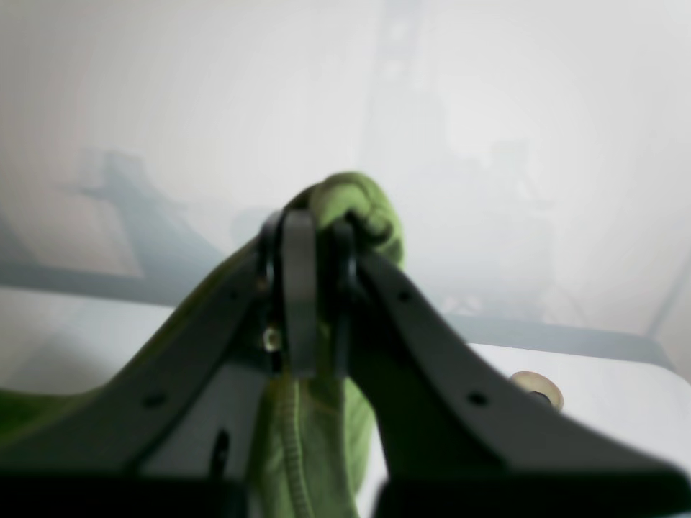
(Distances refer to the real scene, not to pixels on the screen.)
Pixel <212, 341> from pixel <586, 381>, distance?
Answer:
25.8 inches
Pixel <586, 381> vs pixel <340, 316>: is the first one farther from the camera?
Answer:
yes
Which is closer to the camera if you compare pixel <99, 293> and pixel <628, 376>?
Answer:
pixel <628, 376>
